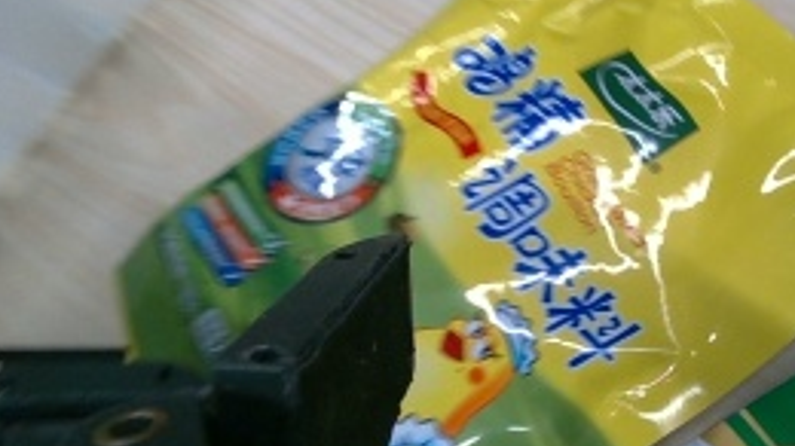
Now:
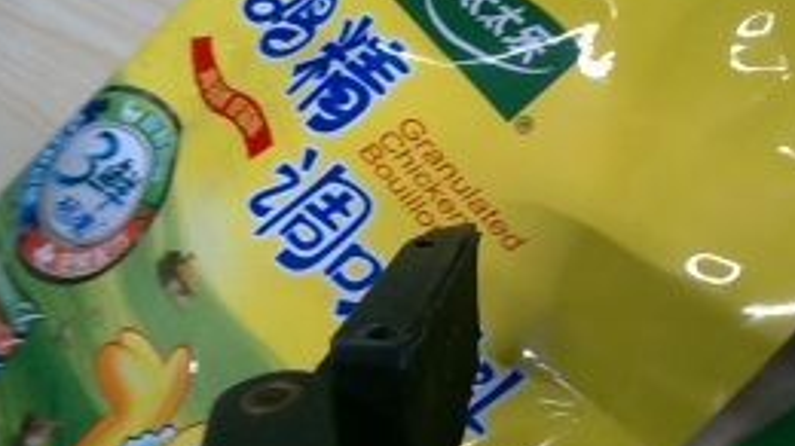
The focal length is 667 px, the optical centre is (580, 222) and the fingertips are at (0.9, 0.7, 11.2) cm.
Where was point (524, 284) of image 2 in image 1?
[646, 269]
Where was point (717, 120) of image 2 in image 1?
[785, 183]
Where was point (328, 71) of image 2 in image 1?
[526, 111]
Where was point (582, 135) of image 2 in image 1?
[694, 180]
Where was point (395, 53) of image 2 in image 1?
[576, 107]
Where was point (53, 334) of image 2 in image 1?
[296, 257]
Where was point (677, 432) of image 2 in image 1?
[735, 377]
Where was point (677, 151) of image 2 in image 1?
[757, 198]
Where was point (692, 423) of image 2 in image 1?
[745, 372]
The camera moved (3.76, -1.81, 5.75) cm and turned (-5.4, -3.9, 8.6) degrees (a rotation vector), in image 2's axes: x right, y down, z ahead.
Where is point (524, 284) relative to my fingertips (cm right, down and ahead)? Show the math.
In image 1: (646, 269)
Lens distortion: small
With the camera's turn undone = (646, 269) rotated by (5.4, 3.9, -8.6) degrees = (694, 193)
Parallax in x = 694 - 524 = 170 px
Pixels from centre = 694 - 580 = 114 px
Depth = (focal length * move right - pixels from centre * move ahead) / parallax = (667 * 3.76 - 114 * 5.75) / 170 = (2507.92 - 655.5) / 170 = 1852.42 / 170 = 10.9 cm
Right of the camera = (x - centre x) * depth / focal length = (524 - 580) * 10.9 / 667 = -0.9 cm
Down from the camera = (y - centre y) * depth / focal length = (284 - 222) * 10.9 / 667 = 1.0 cm
From the fingertips = (right, down, depth) - fingertips = (-0.9, 1.0, 10.9) - (0.9, 0.7, 11.2) = (-1.8, 0.3, -0.3) cm
Between the fingers? yes
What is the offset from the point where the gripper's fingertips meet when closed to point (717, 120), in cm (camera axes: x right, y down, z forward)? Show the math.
In image 1: (785, 183)
Lens distortion: small
With the camera's turn undone = (785, 183) rotated by (5.4, 3.9, -8.6) degrees = (825, 83)
Parallax in x = 825 - 717 = 108 px
Pixels from centre = 825 - 580 = 245 px
Depth = (focal length * move right - pixels from centre * move ahead) / parallax = (667 * 3.76 - 245 * 5.75) / 108 = (2507.92 - 1408.75) / 108 = 1099.17 / 108 = 10.2 cm
Right of the camera = (x - centre x) * depth / focal length = (717 - 580) * 10.2 / 667 = 2.1 cm
Down from the camera = (y - centre y) * depth / focal length = (120 - 222) * 10.2 / 667 = -1.6 cm
From the fingertips = (right, down, depth) - fingertips = (2.1, -1.6, 10.2) - (0.9, 0.7, 11.2) = (1.2, -2.3, -1.0) cm
Between the fingers? no
